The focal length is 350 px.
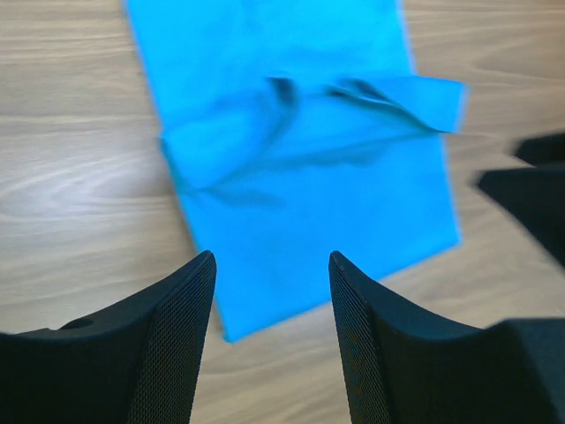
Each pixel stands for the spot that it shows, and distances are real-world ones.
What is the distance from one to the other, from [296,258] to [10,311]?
0.198 metres

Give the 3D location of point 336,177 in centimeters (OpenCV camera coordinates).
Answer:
(4.3, -3.2, 28.6)

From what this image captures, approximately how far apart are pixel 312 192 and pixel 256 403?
180 millimetres

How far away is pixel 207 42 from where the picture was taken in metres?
0.250

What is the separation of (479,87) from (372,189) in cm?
16.2

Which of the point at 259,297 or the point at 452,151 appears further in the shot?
the point at 452,151

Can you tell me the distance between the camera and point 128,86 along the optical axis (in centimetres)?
23.7

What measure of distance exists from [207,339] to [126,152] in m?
0.151

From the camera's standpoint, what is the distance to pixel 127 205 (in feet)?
0.795

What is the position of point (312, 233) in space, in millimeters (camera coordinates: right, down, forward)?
(22, 14, 280)

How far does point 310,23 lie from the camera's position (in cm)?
27.4

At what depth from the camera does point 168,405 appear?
9.0cm

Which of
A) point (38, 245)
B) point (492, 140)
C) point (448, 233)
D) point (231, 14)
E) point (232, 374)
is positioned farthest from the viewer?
point (492, 140)

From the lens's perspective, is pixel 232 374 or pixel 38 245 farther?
pixel 232 374

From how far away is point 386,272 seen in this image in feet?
0.968

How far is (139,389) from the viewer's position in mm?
72

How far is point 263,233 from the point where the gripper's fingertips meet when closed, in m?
0.117

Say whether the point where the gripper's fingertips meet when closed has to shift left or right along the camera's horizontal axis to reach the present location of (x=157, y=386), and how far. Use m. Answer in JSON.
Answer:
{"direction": "left", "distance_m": 0.024}

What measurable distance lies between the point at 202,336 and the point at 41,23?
0.752 ft

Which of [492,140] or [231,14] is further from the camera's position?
[492,140]

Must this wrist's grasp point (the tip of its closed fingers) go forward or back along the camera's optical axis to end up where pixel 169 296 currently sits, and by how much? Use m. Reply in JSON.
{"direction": "back", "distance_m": 0.056}

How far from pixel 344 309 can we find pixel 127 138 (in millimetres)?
202

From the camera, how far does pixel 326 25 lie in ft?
0.914

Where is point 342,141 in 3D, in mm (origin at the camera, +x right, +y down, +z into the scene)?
(44, -57, 264)

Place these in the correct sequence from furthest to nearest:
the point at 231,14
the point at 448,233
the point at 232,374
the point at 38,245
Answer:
1. the point at 448,233
2. the point at 232,374
3. the point at 231,14
4. the point at 38,245

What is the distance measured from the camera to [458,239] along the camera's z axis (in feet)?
1.059

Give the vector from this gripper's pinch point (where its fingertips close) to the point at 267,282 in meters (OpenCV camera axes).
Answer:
(-0.007, 0.032, 0.119)
